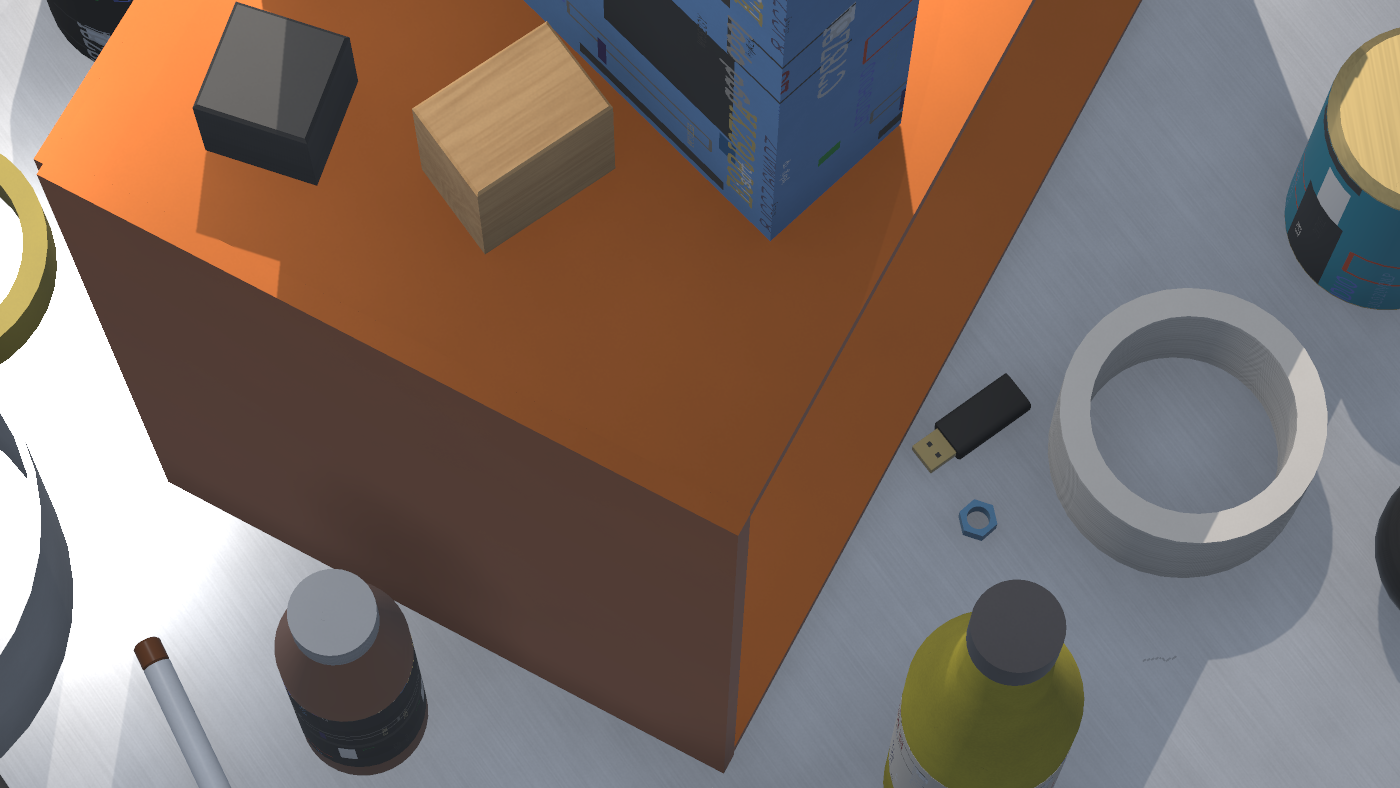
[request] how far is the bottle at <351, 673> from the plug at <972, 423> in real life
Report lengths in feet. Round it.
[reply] 1 ft.
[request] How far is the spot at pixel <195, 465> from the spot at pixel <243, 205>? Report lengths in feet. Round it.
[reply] 1 ft.
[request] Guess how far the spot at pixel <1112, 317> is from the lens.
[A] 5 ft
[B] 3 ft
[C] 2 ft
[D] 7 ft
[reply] A
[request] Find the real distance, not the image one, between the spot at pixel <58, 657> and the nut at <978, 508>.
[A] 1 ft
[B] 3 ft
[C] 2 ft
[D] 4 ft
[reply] A
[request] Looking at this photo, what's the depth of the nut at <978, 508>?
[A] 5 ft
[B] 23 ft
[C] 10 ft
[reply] A
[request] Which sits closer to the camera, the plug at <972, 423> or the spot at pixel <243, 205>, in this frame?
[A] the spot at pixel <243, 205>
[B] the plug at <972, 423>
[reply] A
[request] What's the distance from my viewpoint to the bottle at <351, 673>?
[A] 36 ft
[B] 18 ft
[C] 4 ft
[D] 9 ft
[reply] C
